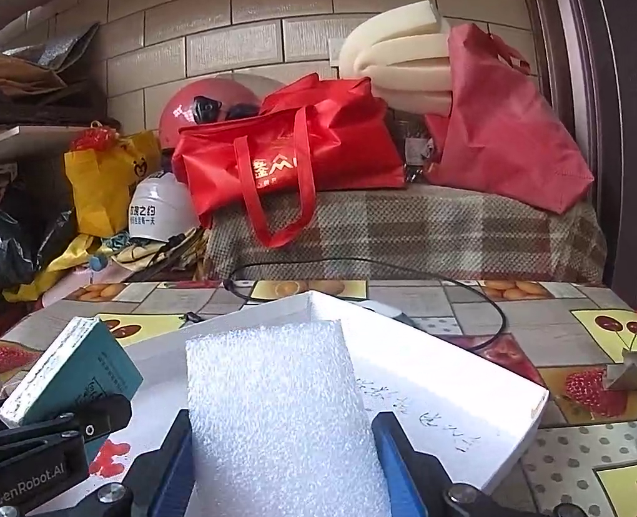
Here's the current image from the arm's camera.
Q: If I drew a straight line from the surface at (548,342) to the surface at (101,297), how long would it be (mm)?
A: About 612 mm apart.
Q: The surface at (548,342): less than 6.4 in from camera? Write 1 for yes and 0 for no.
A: 0
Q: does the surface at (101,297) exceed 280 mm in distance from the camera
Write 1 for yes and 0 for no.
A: 1
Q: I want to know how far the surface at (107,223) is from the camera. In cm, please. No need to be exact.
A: About 81 cm.
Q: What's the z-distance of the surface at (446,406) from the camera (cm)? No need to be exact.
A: About 25 cm from the camera.
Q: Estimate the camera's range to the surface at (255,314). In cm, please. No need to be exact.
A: Close to 35 cm.
